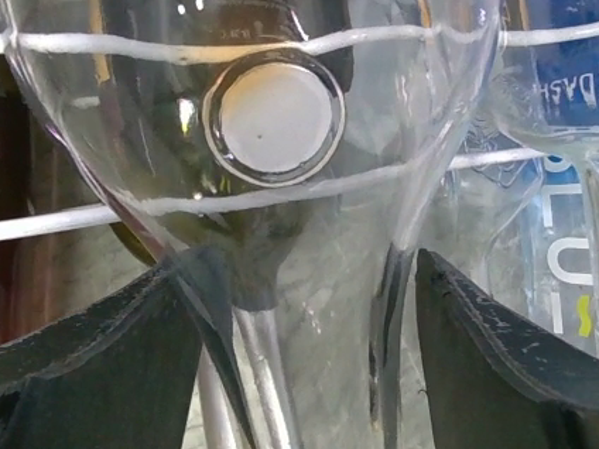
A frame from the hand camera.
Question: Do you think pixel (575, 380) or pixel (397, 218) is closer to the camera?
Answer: pixel (575, 380)

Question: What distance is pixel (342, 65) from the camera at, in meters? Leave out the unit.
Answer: 0.140

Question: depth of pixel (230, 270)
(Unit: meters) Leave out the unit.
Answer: 0.124

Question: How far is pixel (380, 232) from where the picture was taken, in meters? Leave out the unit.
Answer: 0.126

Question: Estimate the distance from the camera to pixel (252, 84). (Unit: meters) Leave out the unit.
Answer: 0.138

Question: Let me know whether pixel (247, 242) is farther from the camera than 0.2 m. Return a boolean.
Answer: False

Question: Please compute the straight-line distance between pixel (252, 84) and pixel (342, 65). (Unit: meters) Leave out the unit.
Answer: 0.021

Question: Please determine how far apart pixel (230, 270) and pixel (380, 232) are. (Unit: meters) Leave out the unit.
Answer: 0.031

